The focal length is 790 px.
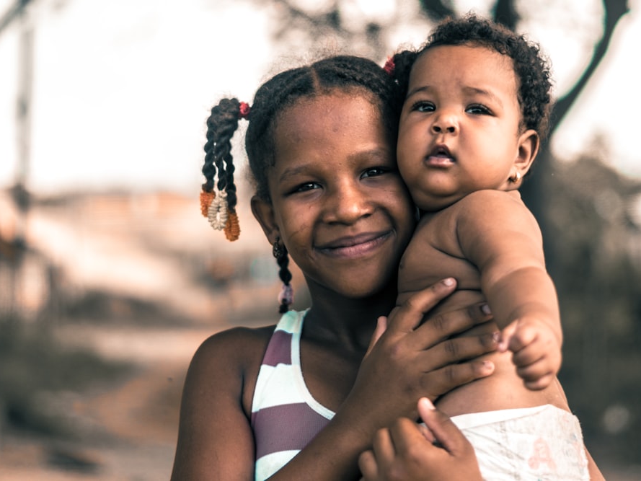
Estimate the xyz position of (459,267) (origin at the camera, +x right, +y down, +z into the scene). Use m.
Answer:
(0.29, 0.06, 1.69)

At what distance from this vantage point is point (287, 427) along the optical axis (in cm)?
183

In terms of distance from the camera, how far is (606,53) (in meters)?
4.26

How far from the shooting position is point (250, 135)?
7.08ft

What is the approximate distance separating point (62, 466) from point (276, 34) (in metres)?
4.00

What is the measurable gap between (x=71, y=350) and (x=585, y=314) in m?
6.63

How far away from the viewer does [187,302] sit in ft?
60.4

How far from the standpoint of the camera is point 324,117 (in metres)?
1.92

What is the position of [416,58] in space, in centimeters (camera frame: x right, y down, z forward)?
(24, -45, 197)

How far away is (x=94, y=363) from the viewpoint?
417 inches

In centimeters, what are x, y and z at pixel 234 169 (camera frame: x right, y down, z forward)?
(-24, -20, 224)

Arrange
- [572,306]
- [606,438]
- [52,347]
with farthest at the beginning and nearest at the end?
[52,347], [572,306], [606,438]

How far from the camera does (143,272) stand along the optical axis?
1916cm

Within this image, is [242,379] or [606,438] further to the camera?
[606,438]

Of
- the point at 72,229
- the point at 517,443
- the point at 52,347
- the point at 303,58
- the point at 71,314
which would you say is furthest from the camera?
the point at 72,229

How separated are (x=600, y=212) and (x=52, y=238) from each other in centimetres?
1235

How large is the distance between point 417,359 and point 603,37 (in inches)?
126

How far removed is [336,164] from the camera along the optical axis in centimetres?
186

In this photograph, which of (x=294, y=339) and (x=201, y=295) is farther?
(x=201, y=295)

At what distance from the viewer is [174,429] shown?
801cm

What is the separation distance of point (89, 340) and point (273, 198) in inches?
390

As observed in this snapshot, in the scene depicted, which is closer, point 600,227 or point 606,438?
point 606,438

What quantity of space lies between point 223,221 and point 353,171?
1.79 feet
